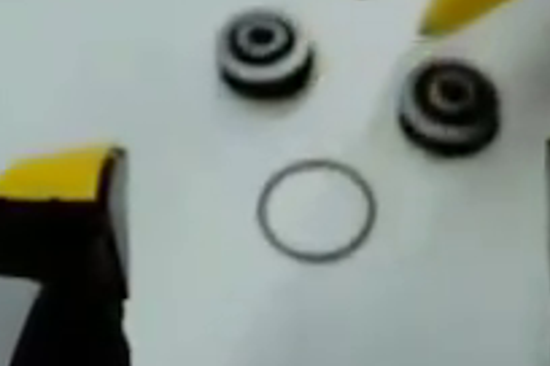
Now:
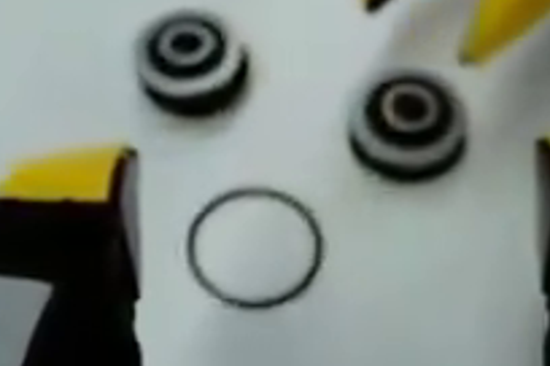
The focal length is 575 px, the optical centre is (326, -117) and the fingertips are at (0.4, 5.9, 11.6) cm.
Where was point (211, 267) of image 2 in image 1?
[280, 227]
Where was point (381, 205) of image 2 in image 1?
[426, 176]
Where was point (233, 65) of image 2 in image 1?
[302, 55]
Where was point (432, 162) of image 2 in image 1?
[471, 139]
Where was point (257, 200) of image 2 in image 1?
[319, 170]
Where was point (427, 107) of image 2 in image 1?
[466, 91]
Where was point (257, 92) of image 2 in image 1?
[321, 78]
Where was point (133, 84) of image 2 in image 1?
[214, 72]
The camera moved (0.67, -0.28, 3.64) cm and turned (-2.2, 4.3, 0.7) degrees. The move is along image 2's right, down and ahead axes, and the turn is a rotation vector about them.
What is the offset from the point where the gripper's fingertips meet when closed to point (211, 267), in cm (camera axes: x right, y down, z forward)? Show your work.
Match in image 1: (280, 227)
Lens distortion: too large to triangulate
Estimated depth ≈ 15.3 cm
Right of the camera ≈ -3.7 cm
Down from the camera ≈ 12.4 cm
From the fingertips = (right, down, depth) - fingertips = (-3.7, 12.4, 15.3) - (0.4, 5.9, 11.6) = (-4.1, 6.5, 3.7) cm
Is that point where the fingertips would close? no
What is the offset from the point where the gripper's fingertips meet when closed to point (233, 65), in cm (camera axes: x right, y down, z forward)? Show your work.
Match in image 1: (302, 55)
Lens distortion: too large to triangulate
Estimated depth ≈ 20.0 cm
Right of the camera ≈ -3.4 cm
Down from the camera ≈ 6.6 cm
From the fingertips = (right, down, depth) - fingertips = (-3.4, 6.6, 20.0) - (0.4, 5.9, 11.6) = (-3.8, 0.7, 8.4) cm
Is that point where the fingertips would close? no
